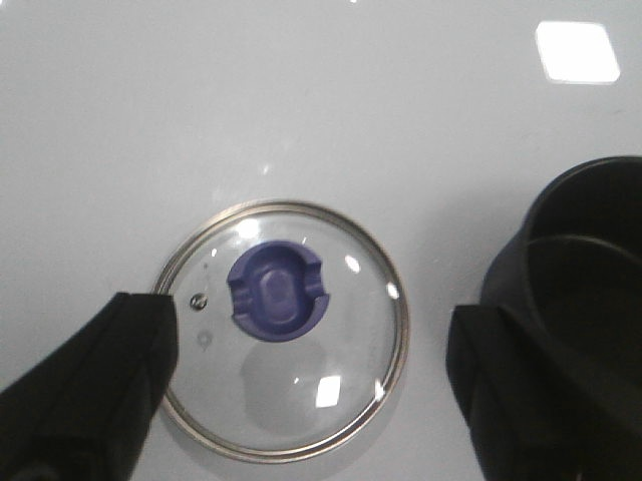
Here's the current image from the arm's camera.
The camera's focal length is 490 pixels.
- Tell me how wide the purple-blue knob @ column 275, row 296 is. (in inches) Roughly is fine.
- 2in.
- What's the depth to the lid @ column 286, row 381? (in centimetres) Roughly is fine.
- 31cm.
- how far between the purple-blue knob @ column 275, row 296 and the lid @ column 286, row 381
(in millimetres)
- 67mm.
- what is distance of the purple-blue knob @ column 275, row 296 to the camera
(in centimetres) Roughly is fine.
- 28cm.
